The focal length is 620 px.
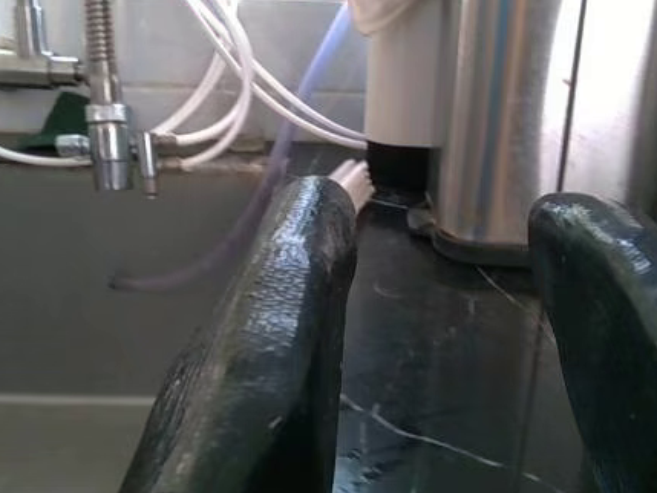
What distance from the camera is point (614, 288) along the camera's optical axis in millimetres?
69

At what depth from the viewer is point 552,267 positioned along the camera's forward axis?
3.50 inches

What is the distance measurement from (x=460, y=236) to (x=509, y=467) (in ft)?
0.53

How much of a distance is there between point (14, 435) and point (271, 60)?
15.25 inches

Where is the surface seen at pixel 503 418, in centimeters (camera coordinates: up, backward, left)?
(-5.4, -19.2, -5.5)

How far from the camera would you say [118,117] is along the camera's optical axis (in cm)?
37.2

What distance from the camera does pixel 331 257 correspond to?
0.07 meters

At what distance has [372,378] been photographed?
212 mm

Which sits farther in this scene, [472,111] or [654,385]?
[472,111]

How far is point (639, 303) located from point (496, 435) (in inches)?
5.14

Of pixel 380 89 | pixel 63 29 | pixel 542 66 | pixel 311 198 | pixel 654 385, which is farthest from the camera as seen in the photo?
pixel 63 29

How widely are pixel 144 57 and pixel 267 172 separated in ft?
0.49

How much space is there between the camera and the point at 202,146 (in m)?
0.40

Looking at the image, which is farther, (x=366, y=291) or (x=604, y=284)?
(x=366, y=291)

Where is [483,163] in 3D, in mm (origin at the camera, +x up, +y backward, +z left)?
(42, -302, -78)

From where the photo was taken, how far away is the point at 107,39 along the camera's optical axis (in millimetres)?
365

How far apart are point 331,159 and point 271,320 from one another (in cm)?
41.2

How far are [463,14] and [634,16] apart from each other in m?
0.08

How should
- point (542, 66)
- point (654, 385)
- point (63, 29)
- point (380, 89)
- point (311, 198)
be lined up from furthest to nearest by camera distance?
point (63, 29) > point (380, 89) > point (542, 66) > point (311, 198) > point (654, 385)

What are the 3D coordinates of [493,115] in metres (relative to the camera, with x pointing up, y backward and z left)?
(0.065, -0.292, -0.081)

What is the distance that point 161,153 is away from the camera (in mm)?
393

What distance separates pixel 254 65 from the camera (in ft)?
1.43

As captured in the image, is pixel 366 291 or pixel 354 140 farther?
pixel 354 140
